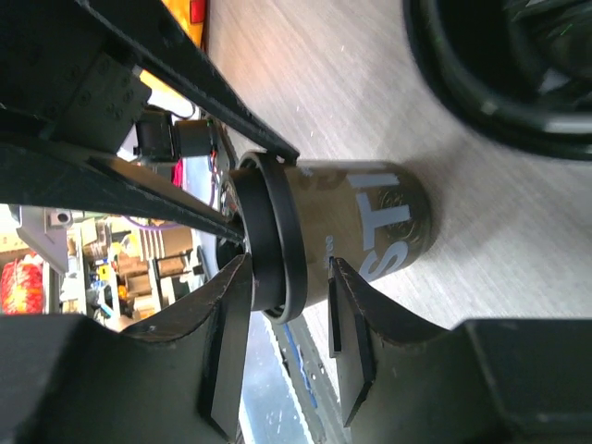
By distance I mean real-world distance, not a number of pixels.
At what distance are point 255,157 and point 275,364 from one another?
41.0 cm

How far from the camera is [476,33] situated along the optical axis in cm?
8.2

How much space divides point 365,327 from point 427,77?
0.06m

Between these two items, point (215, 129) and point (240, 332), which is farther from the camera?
point (215, 129)

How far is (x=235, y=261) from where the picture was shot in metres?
0.13

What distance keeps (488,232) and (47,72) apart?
0.19m

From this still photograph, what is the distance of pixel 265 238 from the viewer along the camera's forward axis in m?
0.15

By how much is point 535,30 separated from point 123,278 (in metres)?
4.14

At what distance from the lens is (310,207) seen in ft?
0.51

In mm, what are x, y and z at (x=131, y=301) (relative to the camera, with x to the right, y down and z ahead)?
(-1693, 813, 3680)

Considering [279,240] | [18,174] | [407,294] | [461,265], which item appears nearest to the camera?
[18,174]

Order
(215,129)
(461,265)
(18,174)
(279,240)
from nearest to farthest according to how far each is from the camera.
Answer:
(18,174), (279,240), (461,265), (215,129)

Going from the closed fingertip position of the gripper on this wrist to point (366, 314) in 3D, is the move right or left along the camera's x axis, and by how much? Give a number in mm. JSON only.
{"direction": "right", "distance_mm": 19}

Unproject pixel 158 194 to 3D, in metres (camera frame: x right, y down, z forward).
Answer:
(-0.056, -0.011, 0.145)

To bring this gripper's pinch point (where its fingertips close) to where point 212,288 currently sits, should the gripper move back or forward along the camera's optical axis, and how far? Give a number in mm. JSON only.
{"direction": "back", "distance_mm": 46}

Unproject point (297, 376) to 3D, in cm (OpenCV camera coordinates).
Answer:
(0.0, 18.6, 43.4)

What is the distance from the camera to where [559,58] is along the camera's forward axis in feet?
0.25

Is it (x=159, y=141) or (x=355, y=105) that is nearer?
(x=355, y=105)

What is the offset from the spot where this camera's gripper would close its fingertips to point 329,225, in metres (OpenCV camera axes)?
(0.017, -0.016, 0.009)

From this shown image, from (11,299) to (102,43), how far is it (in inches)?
152.69

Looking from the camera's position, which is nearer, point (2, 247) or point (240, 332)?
point (240, 332)

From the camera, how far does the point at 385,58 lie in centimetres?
21.8

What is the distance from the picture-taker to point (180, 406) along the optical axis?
0.06 metres

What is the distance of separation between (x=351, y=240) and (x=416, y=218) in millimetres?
47

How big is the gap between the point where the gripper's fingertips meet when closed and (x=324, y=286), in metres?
0.02

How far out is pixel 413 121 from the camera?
205 millimetres

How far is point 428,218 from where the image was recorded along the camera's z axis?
7.78 inches
